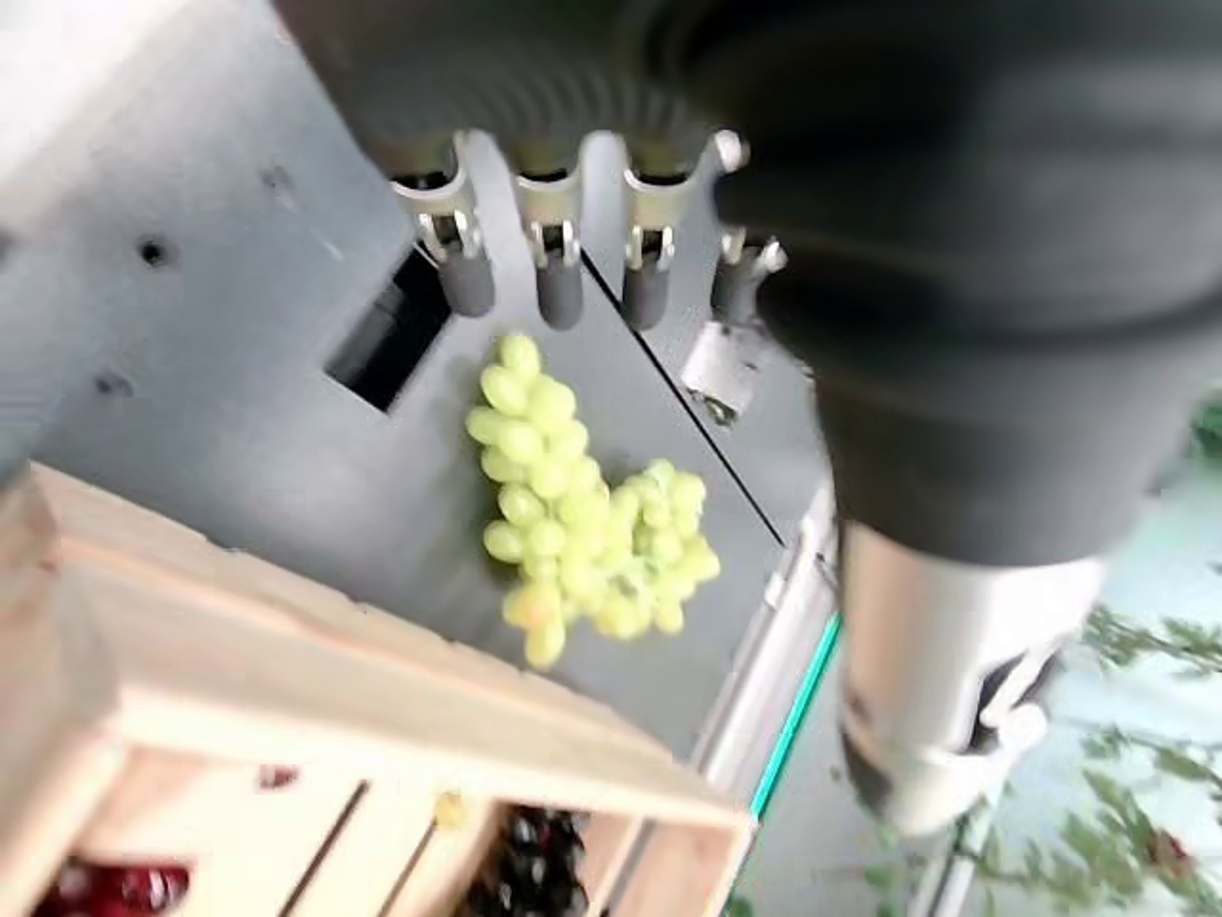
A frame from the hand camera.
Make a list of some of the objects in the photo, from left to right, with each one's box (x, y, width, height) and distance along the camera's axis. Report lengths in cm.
- wooden crate: [0, 466, 754, 451], 10.7 cm
- green grape bunch: [466, 334, 254, 335], 35.7 cm

